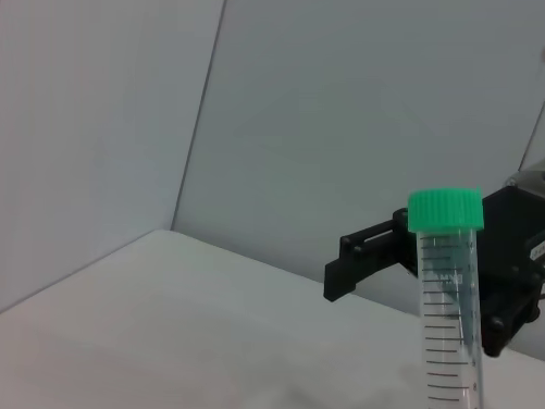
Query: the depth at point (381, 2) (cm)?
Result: Somewhere near 73.5 cm.
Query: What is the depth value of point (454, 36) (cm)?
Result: Estimated at 71.9 cm.
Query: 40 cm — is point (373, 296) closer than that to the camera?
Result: No.
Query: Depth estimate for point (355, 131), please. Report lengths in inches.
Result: About 30.4 in from the camera.
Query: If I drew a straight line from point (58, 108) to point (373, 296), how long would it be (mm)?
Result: My estimate is 444 mm.
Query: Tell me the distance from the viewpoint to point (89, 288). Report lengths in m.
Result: Estimated at 0.632 m.
